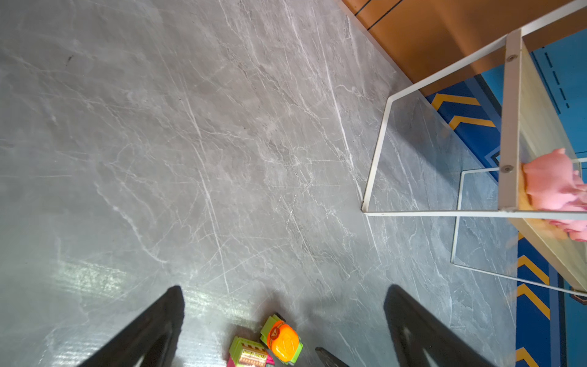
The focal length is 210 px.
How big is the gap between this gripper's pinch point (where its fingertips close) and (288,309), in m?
0.173

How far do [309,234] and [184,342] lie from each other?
162 millimetres

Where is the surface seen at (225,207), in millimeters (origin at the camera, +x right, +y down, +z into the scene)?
(-63, 27, 216)

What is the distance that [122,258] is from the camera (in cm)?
17.1

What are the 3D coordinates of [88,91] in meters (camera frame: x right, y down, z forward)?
(-0.163, -0.068, 0.170)

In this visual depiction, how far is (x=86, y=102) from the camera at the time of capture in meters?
0.168

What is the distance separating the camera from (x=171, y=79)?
0.657 ft

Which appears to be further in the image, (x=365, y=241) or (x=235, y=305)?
(x=365, y=241)

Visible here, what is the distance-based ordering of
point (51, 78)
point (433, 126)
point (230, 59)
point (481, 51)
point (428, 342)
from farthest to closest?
point (433, 126) > point (481, 51) > point (230, 59) > point (51, 78) > point (428, 342)

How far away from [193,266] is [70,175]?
119 millimetres

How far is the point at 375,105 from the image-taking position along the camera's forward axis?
1.148ft

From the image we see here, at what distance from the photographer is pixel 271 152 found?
24.6 cm

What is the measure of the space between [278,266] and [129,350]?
7.38 inches

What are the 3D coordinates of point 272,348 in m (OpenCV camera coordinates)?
(-0.013, 0.149, 0.194)

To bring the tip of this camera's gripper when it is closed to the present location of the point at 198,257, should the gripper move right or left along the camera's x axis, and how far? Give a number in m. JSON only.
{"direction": "left", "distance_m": 0.084}

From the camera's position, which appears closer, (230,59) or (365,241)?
(230,59)

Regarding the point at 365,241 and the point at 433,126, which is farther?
the point at 433,126

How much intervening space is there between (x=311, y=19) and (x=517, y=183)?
296 millimetres

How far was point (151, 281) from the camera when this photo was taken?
0.180m

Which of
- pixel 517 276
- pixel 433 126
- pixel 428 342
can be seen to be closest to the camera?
pixel 428 342

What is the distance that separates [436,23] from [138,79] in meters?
0.444

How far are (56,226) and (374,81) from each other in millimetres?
427

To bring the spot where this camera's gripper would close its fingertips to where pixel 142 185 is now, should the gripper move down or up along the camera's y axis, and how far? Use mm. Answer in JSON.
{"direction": "up", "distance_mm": 46}

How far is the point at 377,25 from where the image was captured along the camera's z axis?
0.377 metres

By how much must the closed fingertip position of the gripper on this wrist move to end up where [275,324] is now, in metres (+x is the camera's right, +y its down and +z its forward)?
(-0.010, 0.086, 0.113)

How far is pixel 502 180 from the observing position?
184 mm

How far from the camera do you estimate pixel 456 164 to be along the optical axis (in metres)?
0.479
